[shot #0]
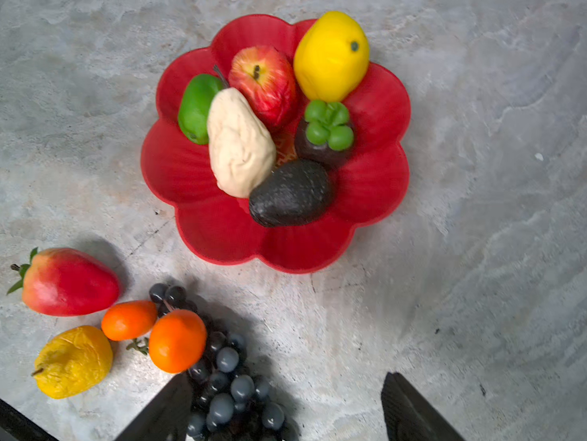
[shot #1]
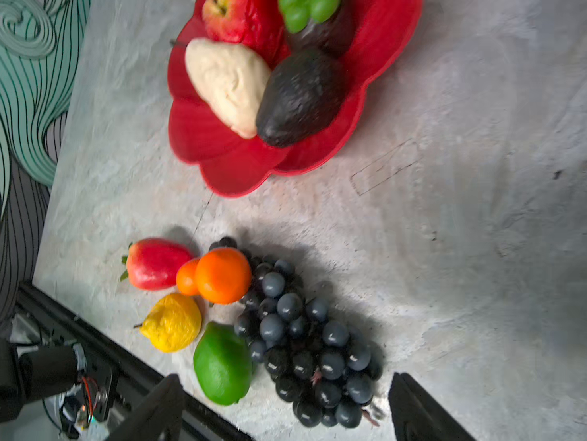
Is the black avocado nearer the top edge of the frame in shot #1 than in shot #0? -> Yes
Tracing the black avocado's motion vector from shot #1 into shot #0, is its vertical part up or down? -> Down
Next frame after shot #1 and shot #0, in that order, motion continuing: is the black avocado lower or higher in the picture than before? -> Lower
